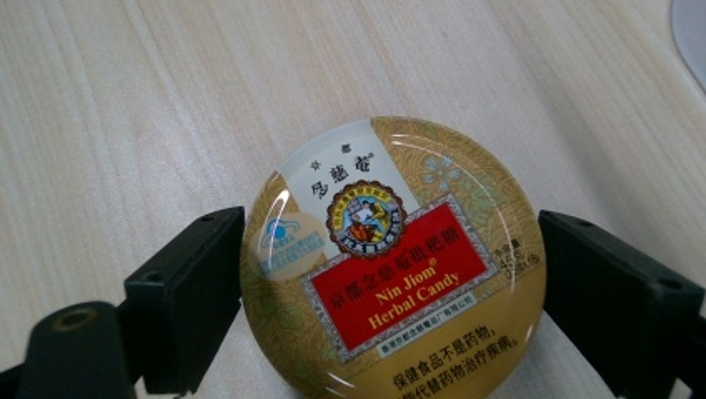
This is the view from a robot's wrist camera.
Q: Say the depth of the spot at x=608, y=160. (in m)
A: Approx. 0.107 m
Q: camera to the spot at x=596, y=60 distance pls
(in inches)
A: Approx. 4.4 in
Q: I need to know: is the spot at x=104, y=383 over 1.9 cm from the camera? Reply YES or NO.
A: YES
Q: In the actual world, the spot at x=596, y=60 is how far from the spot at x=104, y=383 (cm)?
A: Approx. 14.3 cm
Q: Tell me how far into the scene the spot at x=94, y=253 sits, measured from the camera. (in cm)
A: Approx. 11.0 cm
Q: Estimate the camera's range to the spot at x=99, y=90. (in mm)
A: Approx. 118 mm
